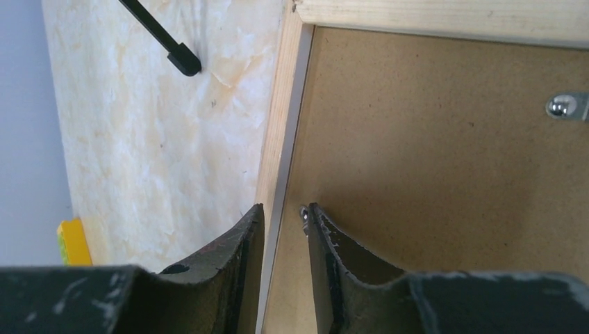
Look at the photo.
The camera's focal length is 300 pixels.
**Question:** Distance from the spot at column 408, row 225 to the spot at column 80, row 122?
[1] 32.4 centimetres
[2] 19.5 centimetres
[3] 53.7 centimetres
**Answer:** [3] 53.7 centimetres

**Question:** In this photo, does the spot at column 460, row 210 lie less than 24 centimetres from the point the shot was taken from?
[1] Yes
[2] No
**Answer:** [1] Yes

**Question:** For my depth test, please say which of the spot at column 201, row 191 and the spot at column 103, row 46 is the farther object.
[1] the spot at column 103, row 46
[2] the spot at column 201, row 191
**Answer:** [1] the spot at column 103, row 46

**Question:** Distance between the spot at column 478, row 237 and the spot at column 460, row 210 please
**Answer:** 1.1 centimetres

**Question:** What's the distance between the spot at column 103, row 46 and the spot at column 201, row 191?
[1] 51.6 centimetres
[2] 24.8 centimetres
**Answer:** [2] 24.8 centimetres

